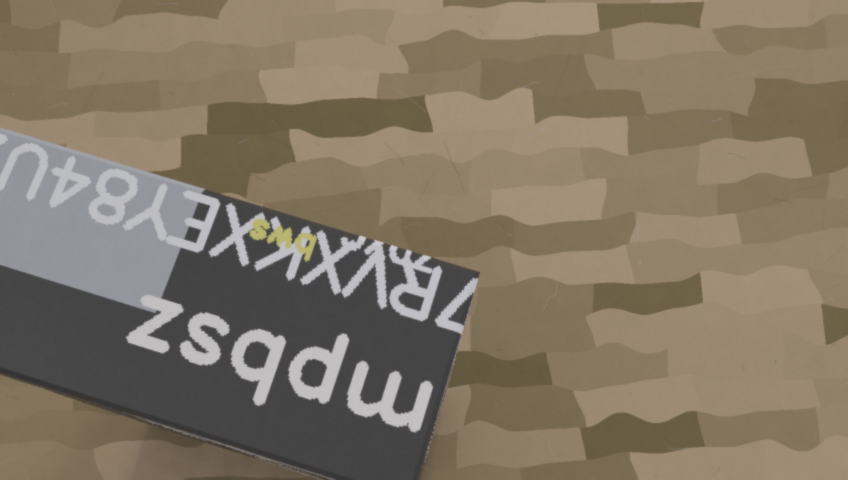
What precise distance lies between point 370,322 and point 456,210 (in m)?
0.186

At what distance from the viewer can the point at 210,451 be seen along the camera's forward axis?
31.7 centimetres

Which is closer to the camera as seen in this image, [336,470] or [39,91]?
[336,470]

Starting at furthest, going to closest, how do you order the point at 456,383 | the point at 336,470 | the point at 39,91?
the point at 39,91, the point at 456,383, the point at 336,470

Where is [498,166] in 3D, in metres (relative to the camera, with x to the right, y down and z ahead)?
(0.026, -0.025, 0.344)

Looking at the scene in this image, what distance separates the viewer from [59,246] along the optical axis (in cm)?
15.9

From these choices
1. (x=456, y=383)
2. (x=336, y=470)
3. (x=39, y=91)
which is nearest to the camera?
(x=336, y=470)

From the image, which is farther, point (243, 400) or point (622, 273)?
point (622, 273)

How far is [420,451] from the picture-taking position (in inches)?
5.95

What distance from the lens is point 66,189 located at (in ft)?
0.530

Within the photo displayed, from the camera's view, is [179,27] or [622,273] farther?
[179,27]

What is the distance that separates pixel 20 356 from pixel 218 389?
3.1cm

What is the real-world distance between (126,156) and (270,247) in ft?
0.663

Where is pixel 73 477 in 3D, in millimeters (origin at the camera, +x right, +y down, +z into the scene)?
(-111, 75, 315)

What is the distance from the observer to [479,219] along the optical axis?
0.339 m

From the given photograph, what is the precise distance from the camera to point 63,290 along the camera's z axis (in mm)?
157

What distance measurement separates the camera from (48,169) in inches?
6.39

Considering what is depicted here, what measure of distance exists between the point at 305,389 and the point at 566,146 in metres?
0.212

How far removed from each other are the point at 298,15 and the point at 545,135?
0.324 ft

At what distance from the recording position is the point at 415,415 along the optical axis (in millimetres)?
152

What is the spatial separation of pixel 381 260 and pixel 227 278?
25 mm

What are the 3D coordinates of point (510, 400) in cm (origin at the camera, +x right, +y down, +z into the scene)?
(2.8, 5.2, 32.3)

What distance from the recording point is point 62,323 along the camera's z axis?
15.6 cm
